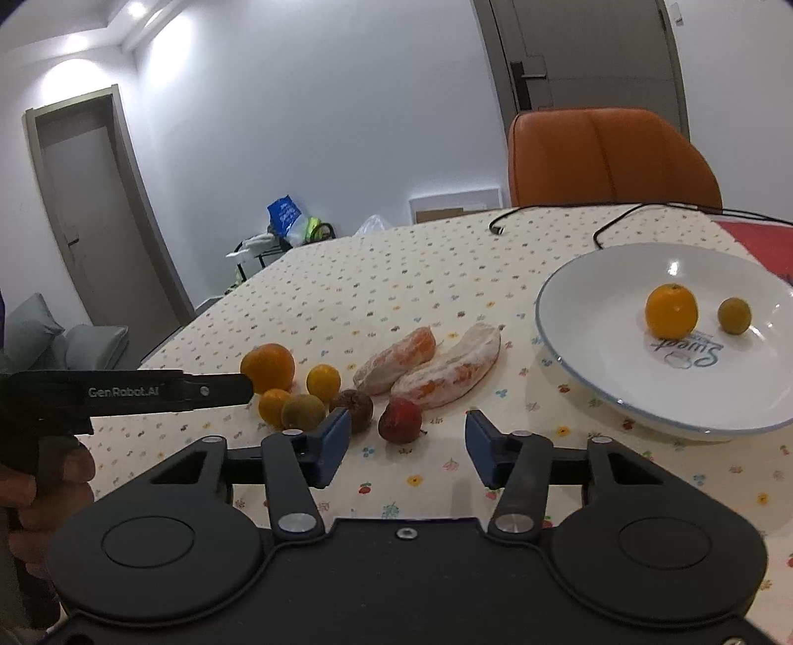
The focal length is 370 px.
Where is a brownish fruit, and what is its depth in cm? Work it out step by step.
Pixel: (365, 406)
Opposite edges: (339, 393), (369, 423)
Size in pixels = √((369 − 339)² + (423 − 393)²) = 42 px
True size ≈ 2.6 cm
Depth = focal length × true size ÷ size in pixels = 370 × 2.6 ÷ 42 = 22.9 cm
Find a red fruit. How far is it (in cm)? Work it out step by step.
Pixel: (400, 421)
Opposite edges: (396, 443), (404, 398)
Size in pixels = √((404 − 396)² + (443 − 398)²) = 46 px
True size ≈ 2.5 cm
Depth = focal length × true size ÷ size in pixels = 370 × 2.5 ÷ 46 = 20.1 cm
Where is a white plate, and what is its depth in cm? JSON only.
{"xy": [711, 386], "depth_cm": 16.0}
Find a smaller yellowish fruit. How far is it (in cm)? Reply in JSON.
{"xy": [323, 381], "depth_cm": 24.4}
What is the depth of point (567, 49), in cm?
115.9
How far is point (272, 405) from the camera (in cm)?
22.7
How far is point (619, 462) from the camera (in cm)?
7.6
